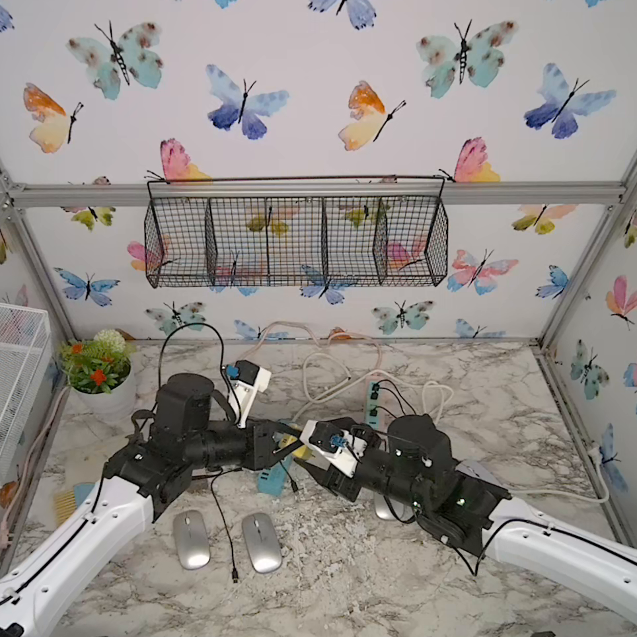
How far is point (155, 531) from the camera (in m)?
0.93
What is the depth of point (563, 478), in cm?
99.6
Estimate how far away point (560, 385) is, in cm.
121.1
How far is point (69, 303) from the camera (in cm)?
117.9
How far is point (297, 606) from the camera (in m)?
0.84
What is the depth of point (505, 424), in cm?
108.2
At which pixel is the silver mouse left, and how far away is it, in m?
(190, 528), 0.909 m
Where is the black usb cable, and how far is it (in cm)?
(236, 577), 87.0 cm
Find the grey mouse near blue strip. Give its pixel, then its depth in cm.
(263, 545), 88.9 cm
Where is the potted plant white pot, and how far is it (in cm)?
(90, 404), 102.5 cm
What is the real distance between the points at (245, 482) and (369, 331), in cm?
51.7
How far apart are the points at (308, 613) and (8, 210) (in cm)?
92.1
